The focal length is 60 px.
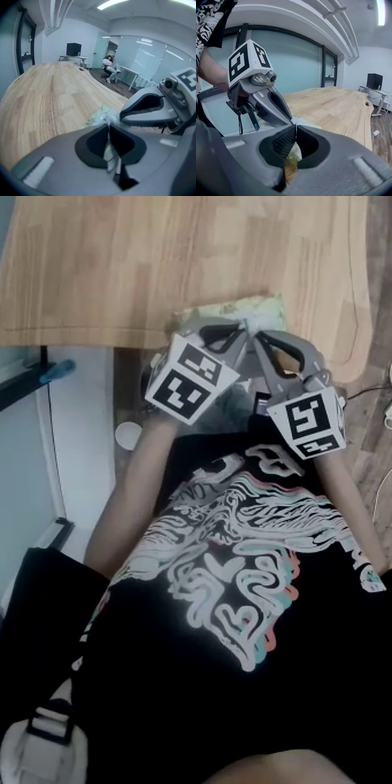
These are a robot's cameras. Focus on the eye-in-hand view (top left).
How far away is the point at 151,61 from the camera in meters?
1.535

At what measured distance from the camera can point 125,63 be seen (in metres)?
2.566

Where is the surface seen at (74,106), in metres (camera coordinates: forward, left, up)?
(0.212, 0.087, -0.032)

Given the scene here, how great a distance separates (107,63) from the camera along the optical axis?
231.5cm

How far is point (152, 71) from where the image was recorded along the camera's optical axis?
1649mm

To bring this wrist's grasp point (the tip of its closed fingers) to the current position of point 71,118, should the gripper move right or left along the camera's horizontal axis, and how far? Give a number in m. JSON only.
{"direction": "left", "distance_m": 0.110}

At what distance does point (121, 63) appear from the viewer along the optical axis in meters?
2.696

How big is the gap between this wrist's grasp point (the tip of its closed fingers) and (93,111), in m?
0.107

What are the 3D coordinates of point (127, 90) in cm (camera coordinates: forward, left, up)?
(214.6, -117.3, 30.5)

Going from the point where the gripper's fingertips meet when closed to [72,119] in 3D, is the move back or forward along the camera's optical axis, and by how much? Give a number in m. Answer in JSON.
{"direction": "forward", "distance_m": 0.062}

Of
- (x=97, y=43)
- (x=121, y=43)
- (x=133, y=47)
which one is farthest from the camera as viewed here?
(x=97, y=43)

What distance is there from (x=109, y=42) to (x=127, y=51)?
1.716 m

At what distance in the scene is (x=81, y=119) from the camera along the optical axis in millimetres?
176

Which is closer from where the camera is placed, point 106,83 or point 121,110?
point 121,110

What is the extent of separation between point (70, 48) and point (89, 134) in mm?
2761

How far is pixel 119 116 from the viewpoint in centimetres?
10.9

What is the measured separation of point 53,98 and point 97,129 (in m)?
0.235

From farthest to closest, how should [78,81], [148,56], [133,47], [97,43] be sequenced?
[97,43] → [133,47] → [148,56] → [78,81]

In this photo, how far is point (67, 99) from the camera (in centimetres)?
23.4

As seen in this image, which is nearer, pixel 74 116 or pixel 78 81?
pixel 74 116

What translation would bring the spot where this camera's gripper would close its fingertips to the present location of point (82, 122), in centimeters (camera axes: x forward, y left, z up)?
(6.0, 7.3, -2.5)

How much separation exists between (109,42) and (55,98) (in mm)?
4786

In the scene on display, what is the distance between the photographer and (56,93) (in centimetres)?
25.2

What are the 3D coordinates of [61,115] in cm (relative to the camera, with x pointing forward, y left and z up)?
(17.6, 12.0, -5.6)

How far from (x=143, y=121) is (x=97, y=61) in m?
4.218

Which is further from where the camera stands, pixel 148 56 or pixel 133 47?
pixel 133 47

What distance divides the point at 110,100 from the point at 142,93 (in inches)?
6.67
